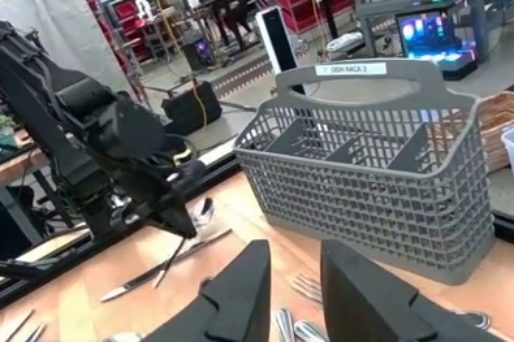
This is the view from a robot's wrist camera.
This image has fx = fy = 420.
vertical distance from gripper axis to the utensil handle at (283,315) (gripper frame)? Down 233 millimetres.
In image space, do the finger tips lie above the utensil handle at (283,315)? Yes.
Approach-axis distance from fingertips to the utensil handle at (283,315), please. 286 millimetres.
